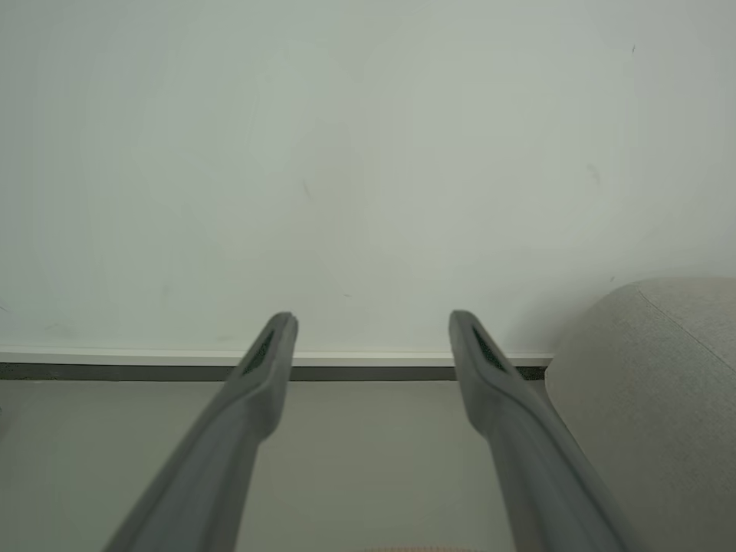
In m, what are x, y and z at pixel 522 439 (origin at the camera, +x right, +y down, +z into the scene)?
(0.029, 0.030, 0.067)

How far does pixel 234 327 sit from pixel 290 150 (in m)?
0.311

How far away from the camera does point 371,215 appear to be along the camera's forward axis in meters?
0.557

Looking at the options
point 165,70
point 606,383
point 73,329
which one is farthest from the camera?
point 73,329

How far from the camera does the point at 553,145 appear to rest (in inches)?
21.23

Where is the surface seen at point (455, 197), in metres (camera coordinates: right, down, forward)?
(0.130, -0.116, 0.560)

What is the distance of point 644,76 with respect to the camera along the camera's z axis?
50.5 centimetres

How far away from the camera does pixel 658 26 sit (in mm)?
474

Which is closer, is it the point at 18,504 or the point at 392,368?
the point at 18,504

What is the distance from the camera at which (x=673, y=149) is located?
56.6cm

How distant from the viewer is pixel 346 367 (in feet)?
2.324

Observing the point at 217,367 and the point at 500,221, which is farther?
the point at 217,367

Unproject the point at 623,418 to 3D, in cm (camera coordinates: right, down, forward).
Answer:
(32.8, 18.4, 46.5)

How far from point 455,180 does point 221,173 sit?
1.061ft

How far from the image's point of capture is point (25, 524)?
432 millimetres

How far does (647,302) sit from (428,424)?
39.4 cm

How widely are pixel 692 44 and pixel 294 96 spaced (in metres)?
0.532

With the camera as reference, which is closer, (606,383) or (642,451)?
(642,451)

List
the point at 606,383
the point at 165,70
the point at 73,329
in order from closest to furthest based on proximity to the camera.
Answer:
1. the point at 165,70
2. the point at 606,383
3. the point at 73,329

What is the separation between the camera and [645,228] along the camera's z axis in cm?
63.7

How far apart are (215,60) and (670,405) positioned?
0.655 m

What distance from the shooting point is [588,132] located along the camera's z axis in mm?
536

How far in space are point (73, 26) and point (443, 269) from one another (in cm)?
56.4
